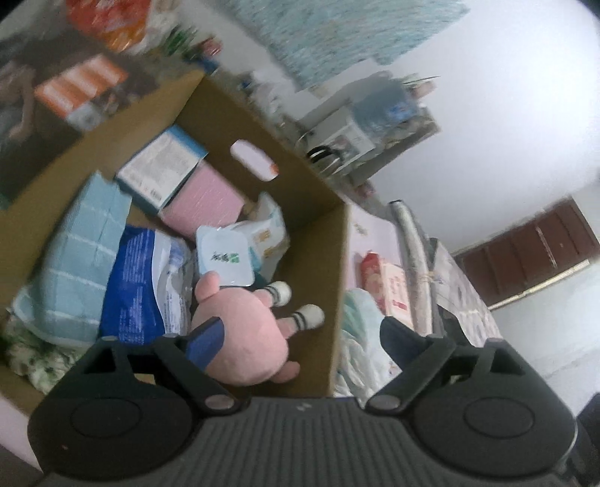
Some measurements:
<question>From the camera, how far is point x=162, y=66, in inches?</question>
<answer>40.5 in.</answer>
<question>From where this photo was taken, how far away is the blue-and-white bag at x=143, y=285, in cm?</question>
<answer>Roughly 21.2 cm from the viewpoint.</answer>
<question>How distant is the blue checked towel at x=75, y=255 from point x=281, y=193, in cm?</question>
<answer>About 29.4 cm.</answer>
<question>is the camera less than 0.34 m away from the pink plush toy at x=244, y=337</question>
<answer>yes</answer>
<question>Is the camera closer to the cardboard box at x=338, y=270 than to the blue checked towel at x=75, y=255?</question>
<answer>no</answer>
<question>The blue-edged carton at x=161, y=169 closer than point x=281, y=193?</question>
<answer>yes</answer>
